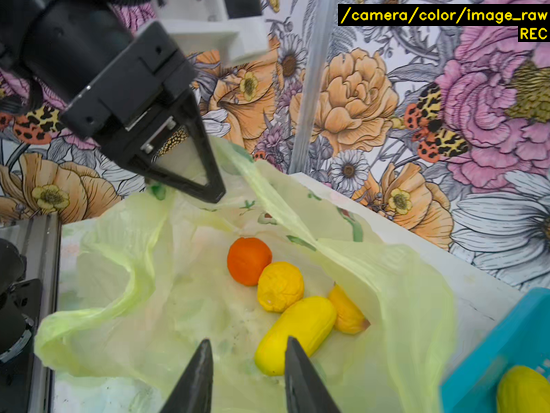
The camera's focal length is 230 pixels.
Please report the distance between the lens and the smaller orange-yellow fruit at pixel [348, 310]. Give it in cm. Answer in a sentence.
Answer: The z-distance from the camera to the smaller orange-yellow fruit at pixel [348, 310] is 32.4 cm.
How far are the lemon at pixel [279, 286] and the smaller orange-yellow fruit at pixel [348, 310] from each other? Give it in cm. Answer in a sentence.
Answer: The distance of the lemon at pixel [279, 286] from the smaller orange-yellow fruit at pixel [348, 310] is about 9.8 cm.
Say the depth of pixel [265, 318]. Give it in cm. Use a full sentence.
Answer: The distance between the camera and pixel [265, 318] comes out to 33.6 cm.
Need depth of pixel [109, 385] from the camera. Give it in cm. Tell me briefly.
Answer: The z-distance from the camera to pixel [109, 385] is 23.3 cm.
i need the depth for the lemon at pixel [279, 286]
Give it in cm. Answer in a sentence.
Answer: In this image, the depth of the lemon at pixel [279, 286] is roughly 32.2 cm.
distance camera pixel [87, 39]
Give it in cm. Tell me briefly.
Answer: Pixel [87, 39] appears at a camera distance of 11.1 cm.
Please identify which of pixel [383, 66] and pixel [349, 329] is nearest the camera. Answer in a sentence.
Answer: Of pixel [383, 66] and pixel [349, 329], the camera is closer to pixel [349, 329].
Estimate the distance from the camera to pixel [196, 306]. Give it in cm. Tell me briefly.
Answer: The camera depth at pixel [196, 306] is 33.6 cm.
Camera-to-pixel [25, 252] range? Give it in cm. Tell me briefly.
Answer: Pixel [25, 252] has a depth from the camera of 36.7 cm.
